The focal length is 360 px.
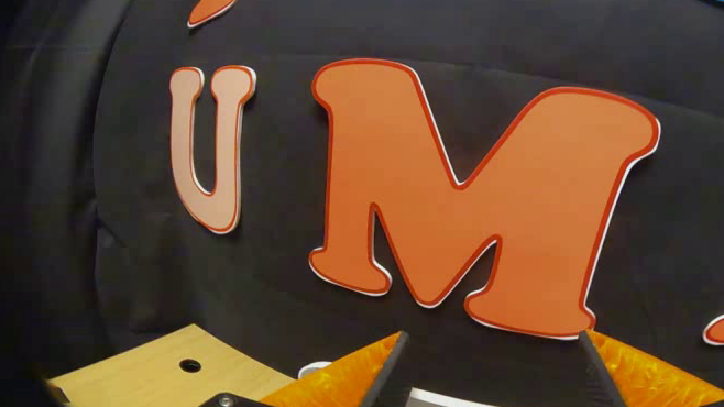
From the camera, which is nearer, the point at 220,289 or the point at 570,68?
the point at 570,68

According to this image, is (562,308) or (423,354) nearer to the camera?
(562,308)

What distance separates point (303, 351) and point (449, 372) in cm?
25.8

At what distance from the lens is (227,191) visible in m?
0.50

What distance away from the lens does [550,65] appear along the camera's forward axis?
0.785 feet

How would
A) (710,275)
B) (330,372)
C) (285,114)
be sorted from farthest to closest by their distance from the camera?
1. (285,114)
2. (710,275)
3. (330,372)

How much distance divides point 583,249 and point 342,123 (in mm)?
270

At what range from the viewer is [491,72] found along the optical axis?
0.877 feet

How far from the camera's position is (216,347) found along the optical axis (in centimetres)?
76.3

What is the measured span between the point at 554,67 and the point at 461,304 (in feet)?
0.91

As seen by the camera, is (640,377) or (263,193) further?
(263,193)

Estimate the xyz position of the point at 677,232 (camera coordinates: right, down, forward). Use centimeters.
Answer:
(27.1, 3.5, 21.7)

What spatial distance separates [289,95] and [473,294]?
318 millimetres

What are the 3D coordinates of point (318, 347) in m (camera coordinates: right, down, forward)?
(-0.085, 0.247, 0.510)

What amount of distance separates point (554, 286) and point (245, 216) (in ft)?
1.34

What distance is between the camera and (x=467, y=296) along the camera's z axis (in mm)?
334

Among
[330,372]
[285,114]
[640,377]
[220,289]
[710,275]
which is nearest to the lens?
[640,377]

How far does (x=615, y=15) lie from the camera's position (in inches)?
7.80

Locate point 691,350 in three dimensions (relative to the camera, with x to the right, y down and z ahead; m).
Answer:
(0.344, 0.207, 0.232)

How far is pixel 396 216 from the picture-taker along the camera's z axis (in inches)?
13.60

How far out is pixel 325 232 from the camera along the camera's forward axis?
0.41 metres

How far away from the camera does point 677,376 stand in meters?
0.07

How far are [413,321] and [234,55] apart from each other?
45.7 centimetres
